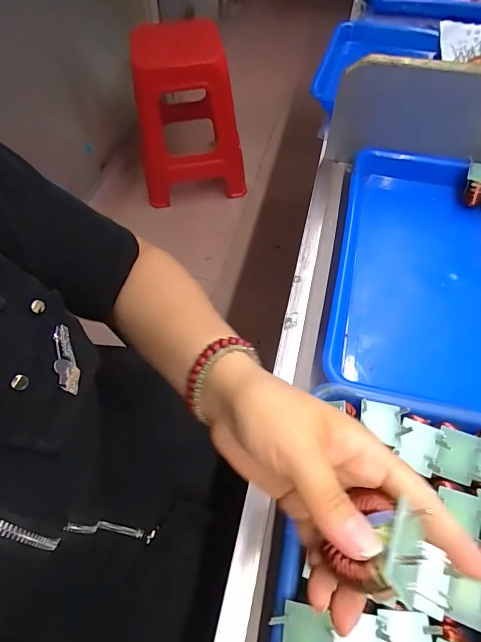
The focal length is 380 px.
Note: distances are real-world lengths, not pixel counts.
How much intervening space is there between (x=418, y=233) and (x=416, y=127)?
0.128 metres

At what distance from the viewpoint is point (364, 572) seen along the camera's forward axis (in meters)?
0.160

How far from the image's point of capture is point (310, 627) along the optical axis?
0.227 m

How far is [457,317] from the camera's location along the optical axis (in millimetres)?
401

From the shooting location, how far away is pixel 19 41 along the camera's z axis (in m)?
1.054

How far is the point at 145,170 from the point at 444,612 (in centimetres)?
143.2

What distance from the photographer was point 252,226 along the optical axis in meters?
1.410

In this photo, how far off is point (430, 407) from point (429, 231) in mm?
239

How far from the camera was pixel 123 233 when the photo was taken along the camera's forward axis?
32.6 cm

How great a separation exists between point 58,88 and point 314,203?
1.113 meters

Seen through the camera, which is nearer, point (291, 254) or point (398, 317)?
point (398, 317)

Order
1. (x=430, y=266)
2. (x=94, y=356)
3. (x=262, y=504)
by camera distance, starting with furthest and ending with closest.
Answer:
(x=430, y=266), (x=262, y=504), (x=94, y=356)

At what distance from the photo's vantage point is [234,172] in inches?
54.75

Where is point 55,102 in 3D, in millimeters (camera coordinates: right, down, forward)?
(-583, -689, 1193)

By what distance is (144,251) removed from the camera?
32.8 centimetres

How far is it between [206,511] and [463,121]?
523 millimetres

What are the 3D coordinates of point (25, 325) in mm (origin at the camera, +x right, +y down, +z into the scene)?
(-121, 2, 213)

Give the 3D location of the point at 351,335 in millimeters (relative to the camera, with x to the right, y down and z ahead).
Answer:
(110, 15, 375)

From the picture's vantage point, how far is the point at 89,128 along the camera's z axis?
1270mm

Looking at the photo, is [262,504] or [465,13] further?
[465,13]

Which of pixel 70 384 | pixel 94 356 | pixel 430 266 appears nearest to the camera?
pixel 70 384

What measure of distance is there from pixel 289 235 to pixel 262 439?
1.247m

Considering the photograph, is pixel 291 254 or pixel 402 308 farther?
pixel 291 254
